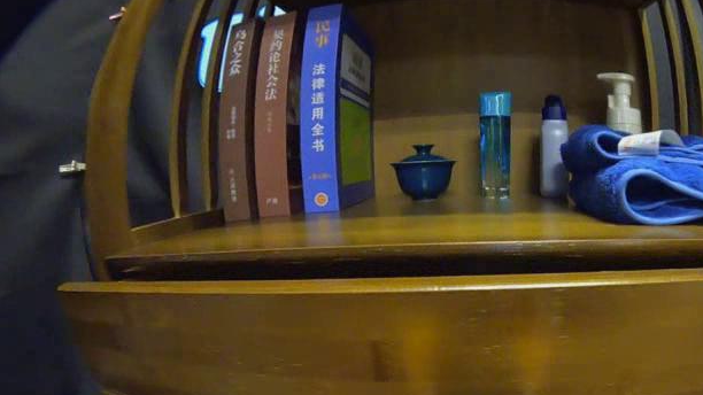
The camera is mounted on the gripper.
> Depth of the wooden cabinet at pixel column 477, row 79 from the viewer? Answer in a sentence.
It's roughly 20.8 in from the lens.
> Along the camera's viewing axis, how much farther is the dark cap at pixel column 554, row 109 than the point at column 408, row 355? Tell me briefly.
Something like 11.3 in.
> If I'm looking through this camera, how far away is the point at column 329, row 328? Tell me briefly.
Approximately 5.5 in.
> Camera-wise, the point at column 597, row 293 or the point at column 533, row 90, which is closer? Answer in a sentence.
That's the point at column 597, row 293.
> Find the distance between the point at column 304, row 350 and the camera. Tell me briefly.
Maybe 5.6 in.
> When you look at this picture and think about how far things are from the camera, which would you say is nearer, the point at column 485, row 53 or the point at column 221, row 88? Answer in a sentence.
The point at column 221, row 88 is closest.
